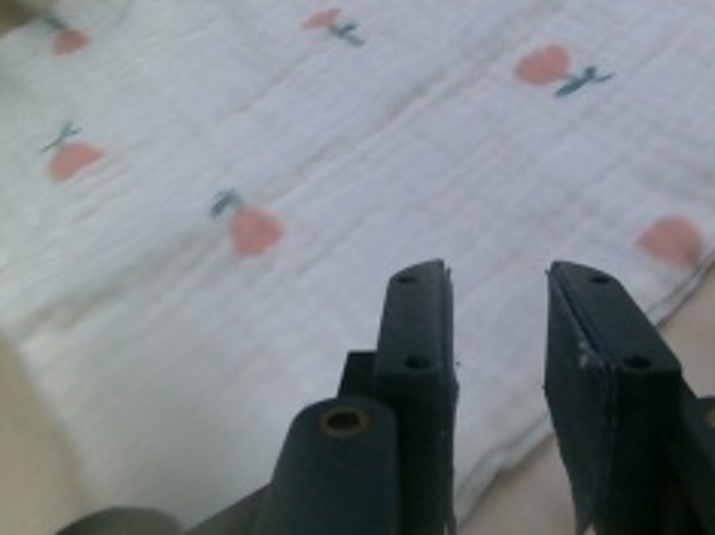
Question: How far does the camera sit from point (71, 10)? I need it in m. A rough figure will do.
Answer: Around 0.29 m.

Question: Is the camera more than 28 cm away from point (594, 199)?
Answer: No

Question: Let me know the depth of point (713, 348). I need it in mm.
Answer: Depth: 136 mm.

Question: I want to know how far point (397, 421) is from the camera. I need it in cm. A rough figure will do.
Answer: Close to 8 cm.

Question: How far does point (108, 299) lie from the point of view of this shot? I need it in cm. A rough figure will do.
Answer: Looks like 19 cm.

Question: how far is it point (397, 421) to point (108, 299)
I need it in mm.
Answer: My estimate is 140 mm.

